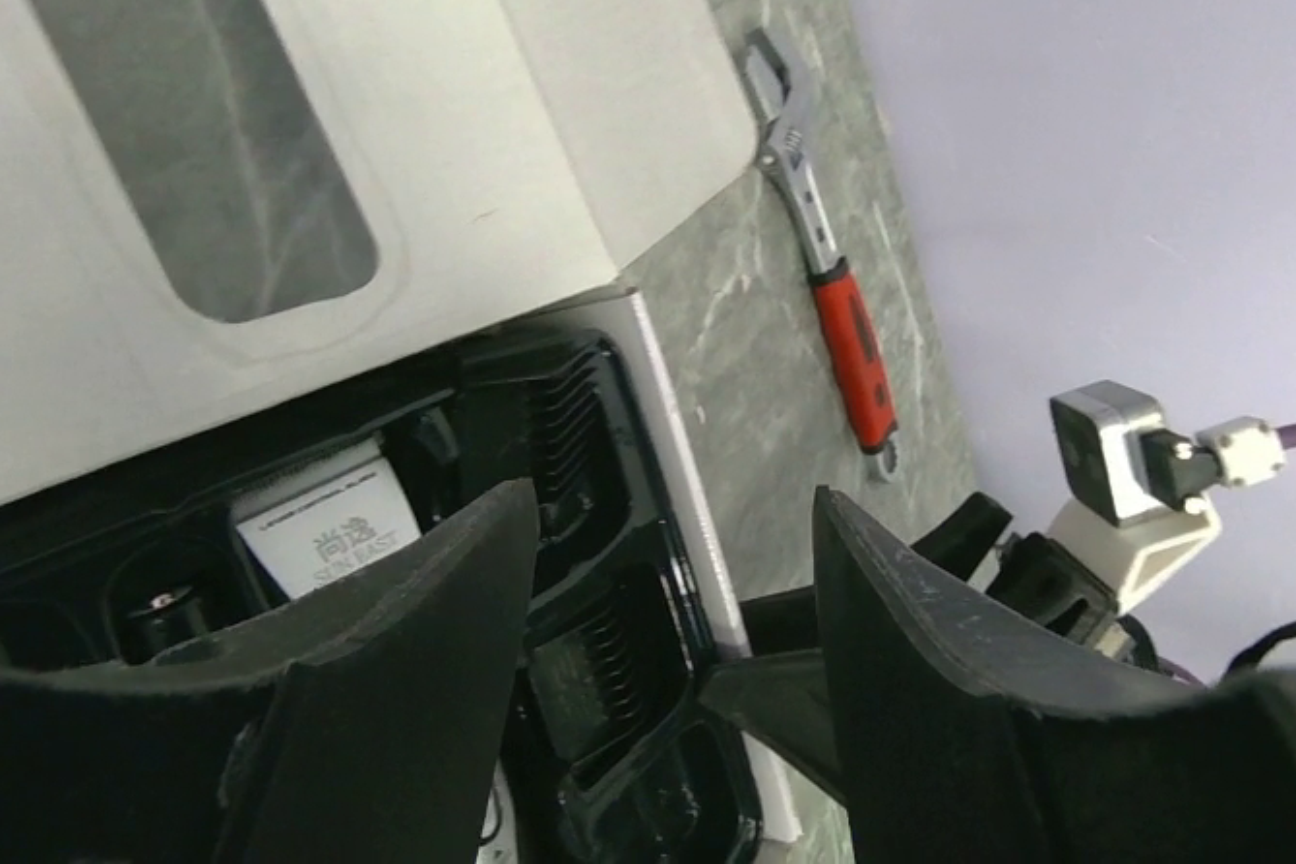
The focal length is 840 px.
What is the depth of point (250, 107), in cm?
22.4
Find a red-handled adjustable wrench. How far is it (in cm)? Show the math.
Position in the image: (773, 70)
Edges: (761, 32), (875, 474)
Size in the image = √((875 − 761)² + (474 − 32)²) = 456 px
True size ≈ 24.5 cm
Distance from the camera = focal length × true size / size in the image = 840 × 24.5 / 456 = 45.1 cm
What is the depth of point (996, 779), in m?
0.056
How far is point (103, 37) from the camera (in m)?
0.198
